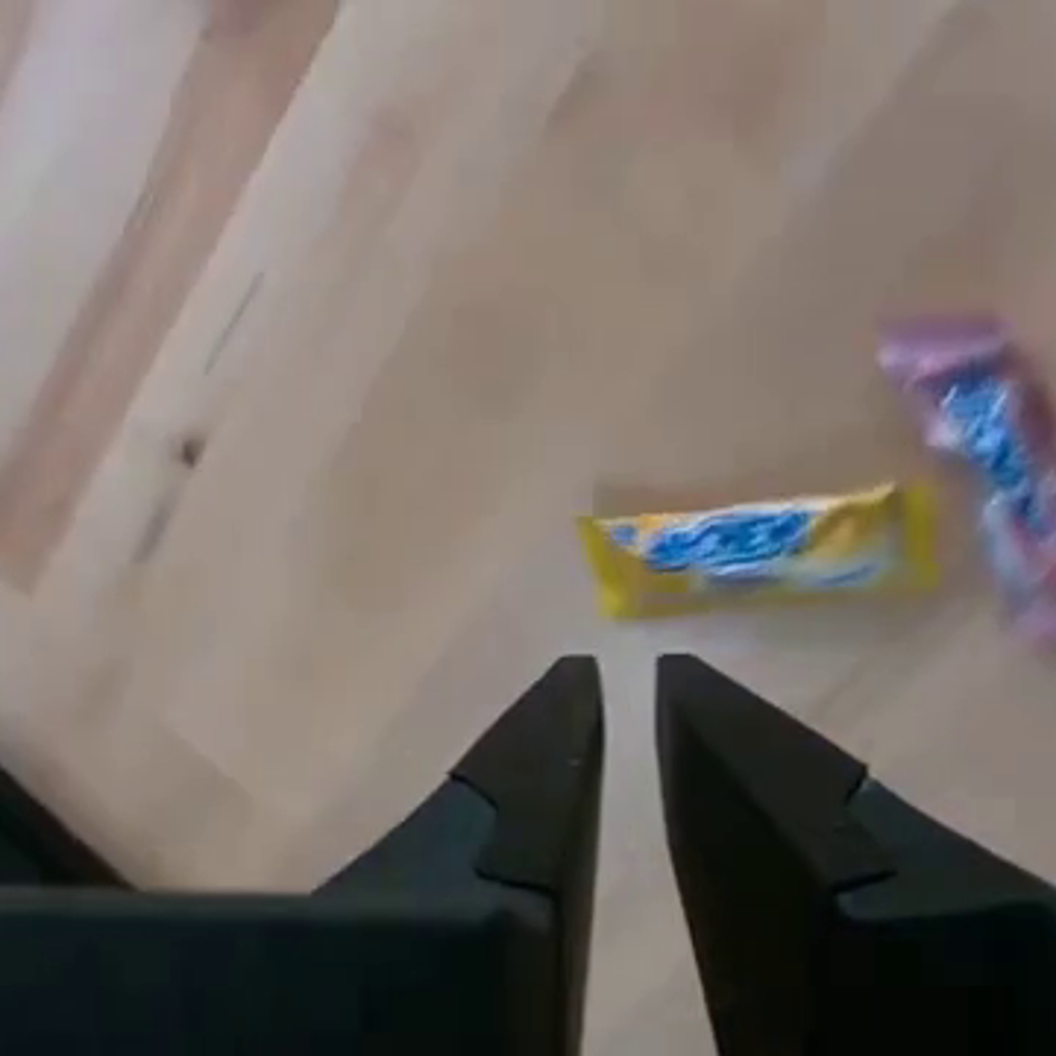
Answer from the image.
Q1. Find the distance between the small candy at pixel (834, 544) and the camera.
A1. 0.170 m

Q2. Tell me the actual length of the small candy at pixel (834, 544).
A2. 0.062 m

